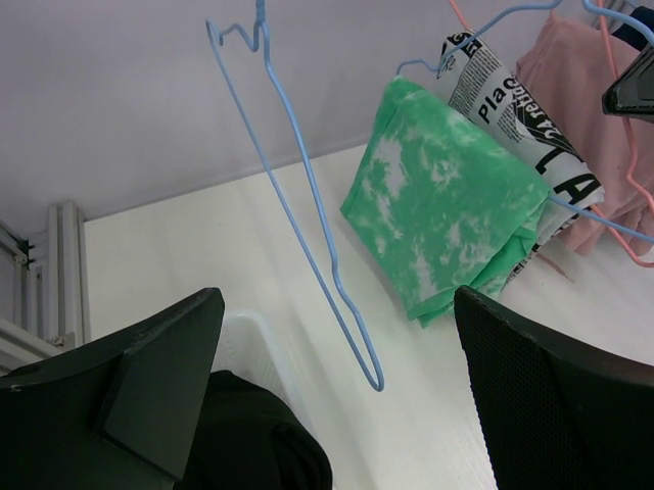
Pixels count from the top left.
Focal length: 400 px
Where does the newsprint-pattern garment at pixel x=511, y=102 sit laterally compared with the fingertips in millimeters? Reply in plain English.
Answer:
For the newsprint-pattern garment at pixel x=511, y=102: 186 millimetres to the right.
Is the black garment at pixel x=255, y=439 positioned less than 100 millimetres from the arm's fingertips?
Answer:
No
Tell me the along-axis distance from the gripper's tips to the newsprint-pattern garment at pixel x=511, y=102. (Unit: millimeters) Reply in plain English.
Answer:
307 millimetres in the pointing direction.
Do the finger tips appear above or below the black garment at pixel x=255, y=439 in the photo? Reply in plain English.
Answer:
The finger tips appear above the black garment at pixel x=255, y=439 in the photo.
